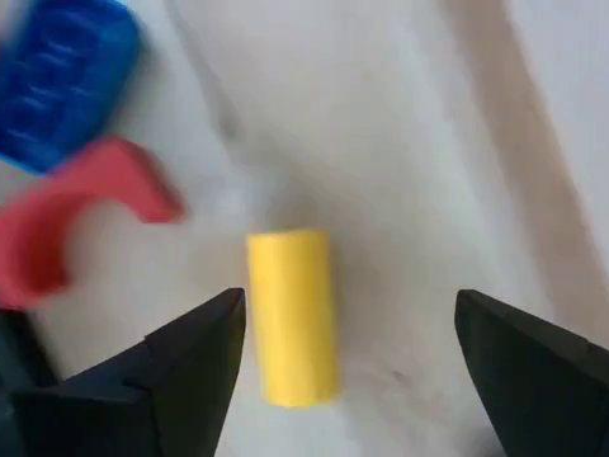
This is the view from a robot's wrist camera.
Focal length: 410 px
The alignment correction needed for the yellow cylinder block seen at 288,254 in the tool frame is 1.9 centimetres to the left and 0.1 centimetres up.
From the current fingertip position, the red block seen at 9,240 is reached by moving 11.0 centimetres to the left, 0.7 centimetres up and 2.7 centimetres forward.
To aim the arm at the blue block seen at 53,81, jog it 10.0 centimetres to the left and 5.6 centimetres up.
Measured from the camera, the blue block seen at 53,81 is 14.1 centimetres away.
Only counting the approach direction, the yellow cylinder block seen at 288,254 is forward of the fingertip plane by 3.1 centimetres.
